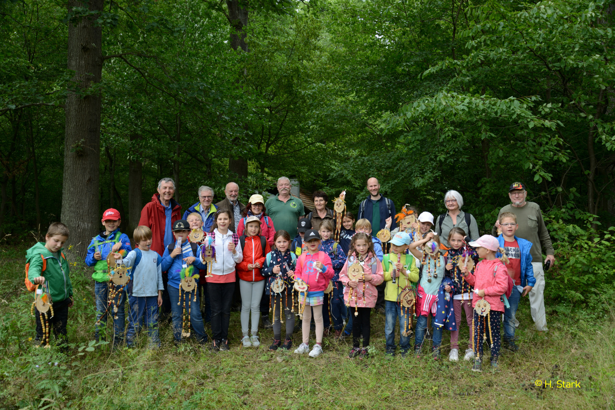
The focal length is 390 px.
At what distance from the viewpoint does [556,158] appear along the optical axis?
604cm

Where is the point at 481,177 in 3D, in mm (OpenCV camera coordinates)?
(4007, -628, 8883)

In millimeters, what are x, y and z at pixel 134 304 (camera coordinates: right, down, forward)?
(-2092, 1205, 4645)

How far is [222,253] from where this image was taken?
493cm

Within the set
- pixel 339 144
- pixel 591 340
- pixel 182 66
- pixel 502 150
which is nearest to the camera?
pixel 591 340

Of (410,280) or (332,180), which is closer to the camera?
(410,280)

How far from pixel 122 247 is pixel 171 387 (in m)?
1.76

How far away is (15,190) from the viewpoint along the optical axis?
1555cm

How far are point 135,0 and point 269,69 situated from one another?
4.43 metres

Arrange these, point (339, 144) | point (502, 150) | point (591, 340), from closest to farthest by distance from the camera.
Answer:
1. point (591, 340)
2. point (502, 150)
3. point (339, 144)

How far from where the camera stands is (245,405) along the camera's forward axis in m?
3.70

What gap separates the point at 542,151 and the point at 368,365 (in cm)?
423

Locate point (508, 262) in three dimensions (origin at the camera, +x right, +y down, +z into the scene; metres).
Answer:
(2.36, 0.68, 4.51)

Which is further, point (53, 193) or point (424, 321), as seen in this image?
point (53, 193)

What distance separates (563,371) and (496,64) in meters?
4.81

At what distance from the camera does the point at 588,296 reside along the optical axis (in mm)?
5789

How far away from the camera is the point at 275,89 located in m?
11.6

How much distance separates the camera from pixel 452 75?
25.2 ft

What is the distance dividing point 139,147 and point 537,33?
865 centimetres

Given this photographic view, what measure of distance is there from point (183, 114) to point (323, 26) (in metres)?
6.21

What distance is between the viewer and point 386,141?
1124 centimetres

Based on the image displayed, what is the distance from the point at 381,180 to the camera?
28.9 feet

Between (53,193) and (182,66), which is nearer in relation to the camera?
(182,66)
